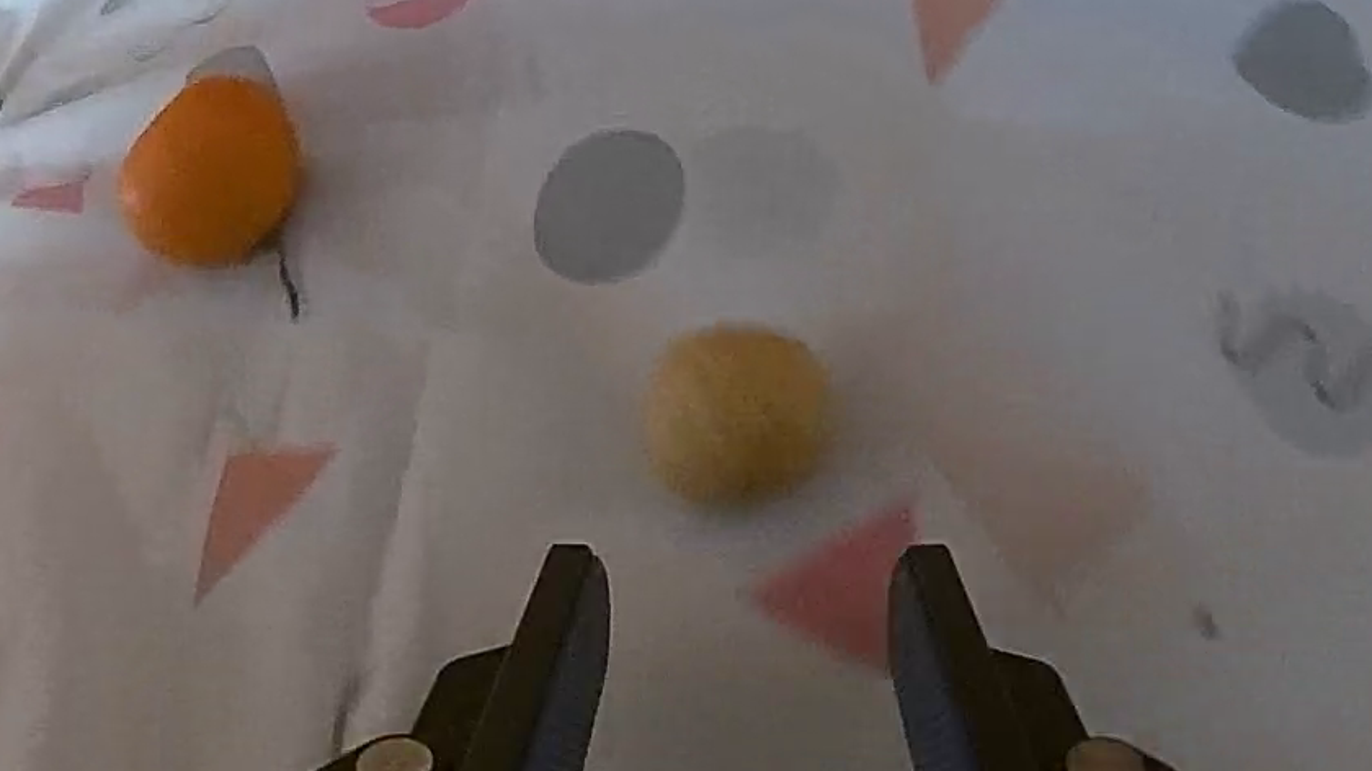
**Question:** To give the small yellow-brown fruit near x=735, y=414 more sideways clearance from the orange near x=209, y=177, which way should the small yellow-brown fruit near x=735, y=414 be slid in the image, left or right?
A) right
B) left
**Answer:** A)

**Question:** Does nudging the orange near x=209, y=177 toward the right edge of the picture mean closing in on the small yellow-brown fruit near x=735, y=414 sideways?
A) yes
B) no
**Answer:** A)

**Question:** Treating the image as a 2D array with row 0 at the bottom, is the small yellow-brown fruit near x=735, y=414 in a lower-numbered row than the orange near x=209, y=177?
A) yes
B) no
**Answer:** A)

